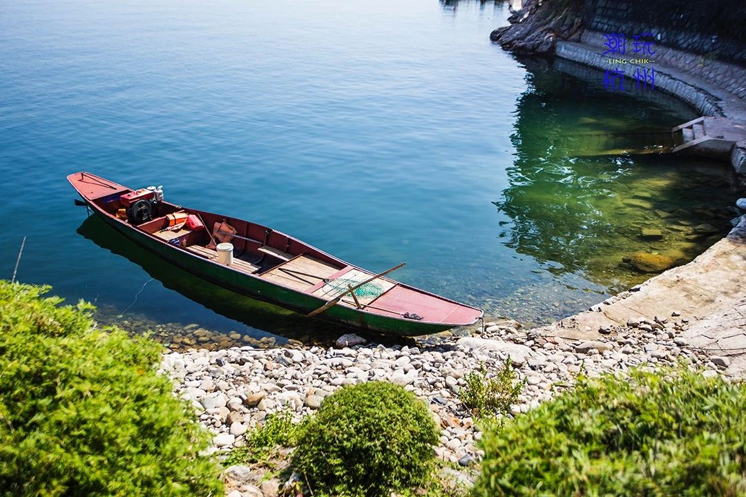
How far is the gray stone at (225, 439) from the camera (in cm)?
856.2
